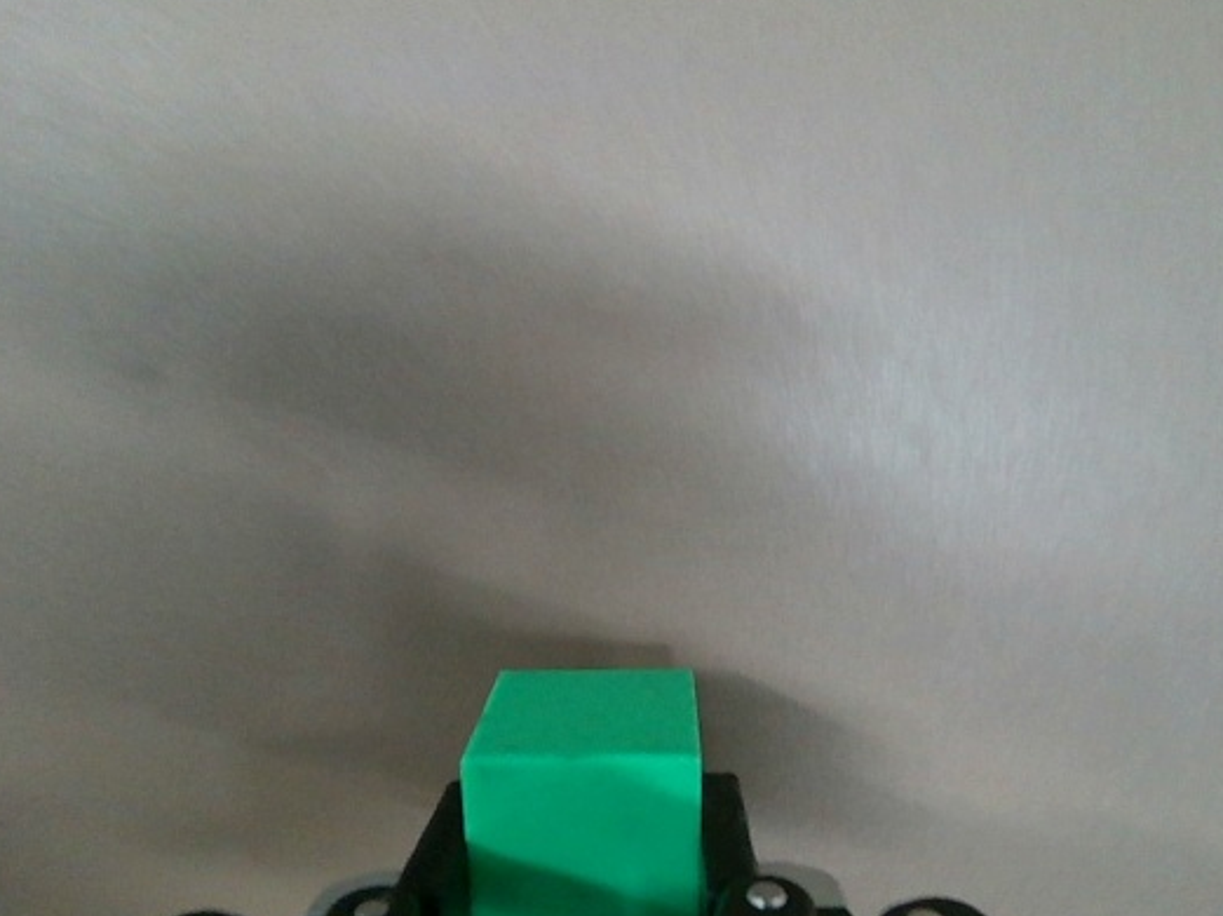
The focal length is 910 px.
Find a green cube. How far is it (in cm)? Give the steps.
Location: (585, 759)
Endpoints: (466, 821), (701, 817)
Size in pixels = √((701 - 466)² + (821 - 817)²) = 235 px
Physical size ≈ 3.4 cm
Distance = focal length × physical size / size in pixels = 910 × 3.4 / 235 = 13.2 cm
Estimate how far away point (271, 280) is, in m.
0.163
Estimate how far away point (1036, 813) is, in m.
0.175
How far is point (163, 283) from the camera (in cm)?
16.4
